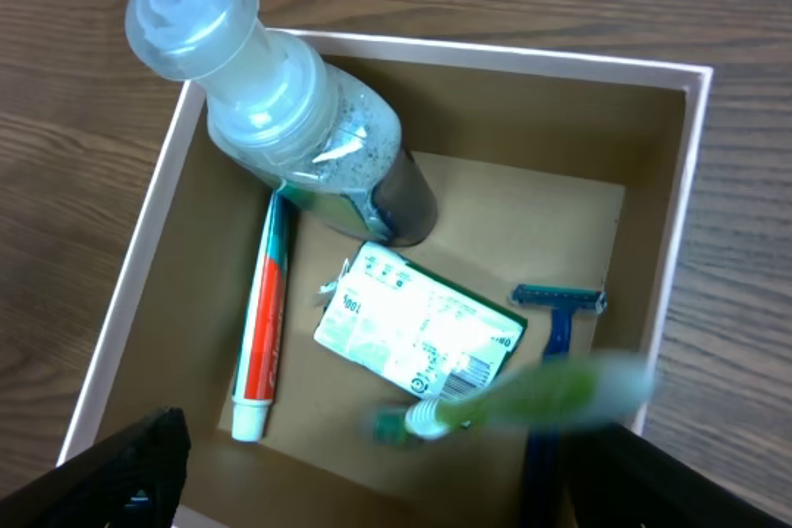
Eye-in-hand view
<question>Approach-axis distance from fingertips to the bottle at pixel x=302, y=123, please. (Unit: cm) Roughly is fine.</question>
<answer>8 centimeters</answer>
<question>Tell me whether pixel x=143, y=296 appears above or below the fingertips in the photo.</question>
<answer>above</answer>
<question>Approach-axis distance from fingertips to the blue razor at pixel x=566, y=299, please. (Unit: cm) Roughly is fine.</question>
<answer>13 centimeters</answer>
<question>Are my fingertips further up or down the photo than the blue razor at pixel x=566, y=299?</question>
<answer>down</answer>
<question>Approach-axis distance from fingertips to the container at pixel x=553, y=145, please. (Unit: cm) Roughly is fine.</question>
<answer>15 centimeters</answer>
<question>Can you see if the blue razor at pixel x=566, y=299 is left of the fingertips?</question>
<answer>no</answer>
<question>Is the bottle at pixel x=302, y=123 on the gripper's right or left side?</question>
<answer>left</answer>
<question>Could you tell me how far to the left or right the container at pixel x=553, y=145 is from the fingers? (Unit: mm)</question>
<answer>right 84 millimeters</answer>
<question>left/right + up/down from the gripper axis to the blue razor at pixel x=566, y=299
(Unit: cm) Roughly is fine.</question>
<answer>right 9 centimeters / down 4 centimeters</answer>
